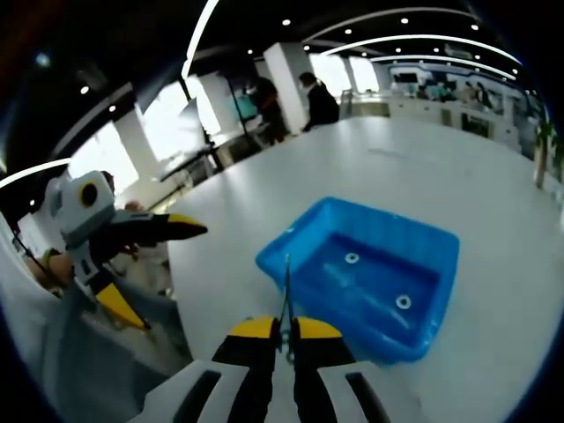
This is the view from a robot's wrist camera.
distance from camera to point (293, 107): 3.35 m
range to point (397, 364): 0.10 m
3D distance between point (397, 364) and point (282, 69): 4.25 m
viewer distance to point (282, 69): 2.79 m
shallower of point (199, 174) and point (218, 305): point (218, 305)
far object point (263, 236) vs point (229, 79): point (229, 79)
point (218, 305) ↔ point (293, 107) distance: 4.07 m
